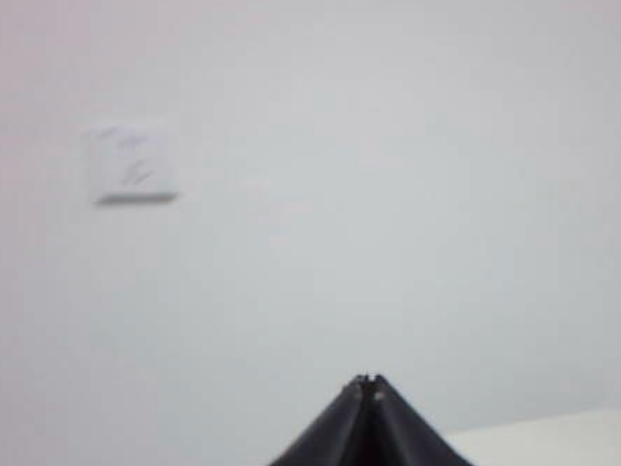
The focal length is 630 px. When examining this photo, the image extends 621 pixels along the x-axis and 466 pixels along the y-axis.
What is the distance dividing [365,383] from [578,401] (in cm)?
85.1

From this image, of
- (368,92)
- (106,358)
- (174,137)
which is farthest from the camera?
(368,92)

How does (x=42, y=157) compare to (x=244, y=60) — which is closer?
(x=42, y=157)

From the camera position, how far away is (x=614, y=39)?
0.947 m

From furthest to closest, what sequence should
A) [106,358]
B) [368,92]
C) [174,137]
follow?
[368,92] → [174,137] → [106,358]

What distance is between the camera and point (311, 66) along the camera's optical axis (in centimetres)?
83.2

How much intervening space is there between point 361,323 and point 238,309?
0.155 m

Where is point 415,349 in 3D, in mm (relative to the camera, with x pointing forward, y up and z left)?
(811, -153, -137)

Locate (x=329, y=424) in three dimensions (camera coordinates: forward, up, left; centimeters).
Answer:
(10.4, -3.2, -0.3)

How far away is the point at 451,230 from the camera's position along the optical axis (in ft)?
2.768

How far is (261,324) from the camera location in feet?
2.516

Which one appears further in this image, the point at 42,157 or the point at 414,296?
the point at 414,296

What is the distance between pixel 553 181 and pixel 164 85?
1.776 feet

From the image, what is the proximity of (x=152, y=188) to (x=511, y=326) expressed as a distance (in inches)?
19.74

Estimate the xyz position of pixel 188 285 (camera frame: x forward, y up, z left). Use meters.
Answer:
(0.754, -0.063, 0.142)

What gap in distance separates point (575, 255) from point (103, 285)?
0.632m

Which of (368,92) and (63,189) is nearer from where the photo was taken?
(63,189)

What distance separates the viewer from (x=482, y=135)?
87.4cm

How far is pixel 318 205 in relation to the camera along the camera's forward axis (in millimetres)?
805

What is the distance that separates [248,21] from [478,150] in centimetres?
34.6

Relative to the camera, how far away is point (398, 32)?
86.8 cm

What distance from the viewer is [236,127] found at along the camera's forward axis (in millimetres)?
797

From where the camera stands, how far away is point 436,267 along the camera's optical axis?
0.832 m
